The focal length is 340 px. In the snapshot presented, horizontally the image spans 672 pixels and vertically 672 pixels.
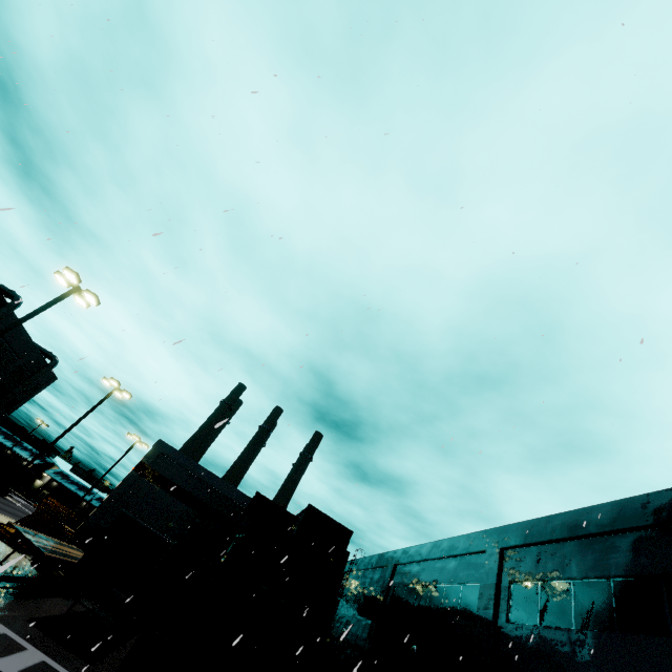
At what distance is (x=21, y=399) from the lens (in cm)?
5009

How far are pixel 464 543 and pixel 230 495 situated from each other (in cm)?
2309

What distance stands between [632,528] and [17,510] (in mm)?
60010

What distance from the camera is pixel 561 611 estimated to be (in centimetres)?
1152

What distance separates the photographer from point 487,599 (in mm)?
14273

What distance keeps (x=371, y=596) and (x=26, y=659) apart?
21.5m

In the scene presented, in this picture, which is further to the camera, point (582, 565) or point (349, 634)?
point (349, 634)

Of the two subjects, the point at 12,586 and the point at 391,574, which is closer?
the point at 12,586

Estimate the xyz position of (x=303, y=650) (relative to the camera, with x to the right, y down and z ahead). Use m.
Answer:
(-1.19, 11.72, 12.52)

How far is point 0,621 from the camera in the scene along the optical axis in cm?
1034

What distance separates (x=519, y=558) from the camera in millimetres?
14242

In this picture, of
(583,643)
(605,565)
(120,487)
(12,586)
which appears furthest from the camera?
(120,487)

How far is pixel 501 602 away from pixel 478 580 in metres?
1.94

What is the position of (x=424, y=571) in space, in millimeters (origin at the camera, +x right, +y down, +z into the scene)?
(5294, 14064, 20047)

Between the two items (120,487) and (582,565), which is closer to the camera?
(582,565)

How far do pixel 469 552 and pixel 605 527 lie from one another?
758cm

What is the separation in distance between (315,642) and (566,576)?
9673 millimetres

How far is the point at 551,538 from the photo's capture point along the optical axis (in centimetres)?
1306

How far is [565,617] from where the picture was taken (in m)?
11.3

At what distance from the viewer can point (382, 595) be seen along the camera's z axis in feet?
74.0

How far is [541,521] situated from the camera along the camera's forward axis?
13977mm

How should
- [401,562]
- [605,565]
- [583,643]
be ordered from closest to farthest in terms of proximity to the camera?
[583,643] < [605,565] < [401,562]

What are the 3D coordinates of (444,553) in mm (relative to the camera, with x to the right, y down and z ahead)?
(6095, 12219, 18844)
